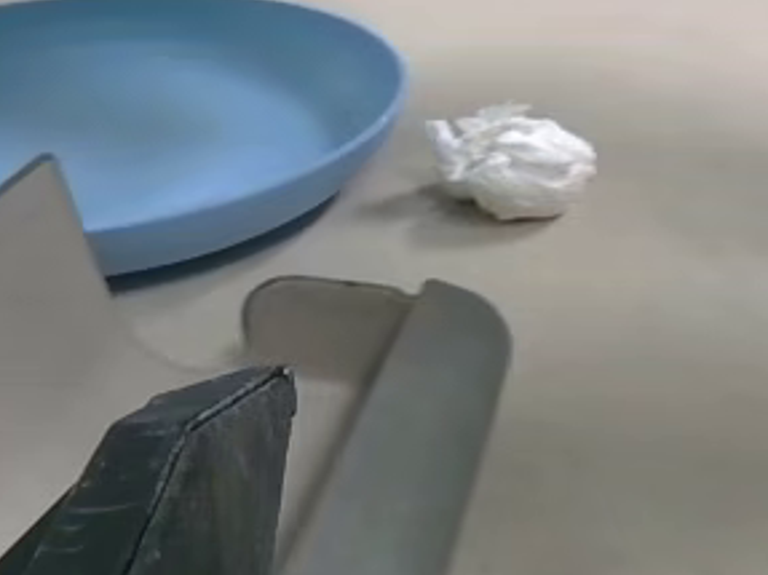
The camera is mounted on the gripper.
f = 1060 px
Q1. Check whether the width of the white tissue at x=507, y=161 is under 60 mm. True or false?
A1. True.

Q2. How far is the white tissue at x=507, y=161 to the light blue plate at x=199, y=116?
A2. 11.4 cm.

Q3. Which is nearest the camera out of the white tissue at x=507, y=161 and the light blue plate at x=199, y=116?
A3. The white tissue.

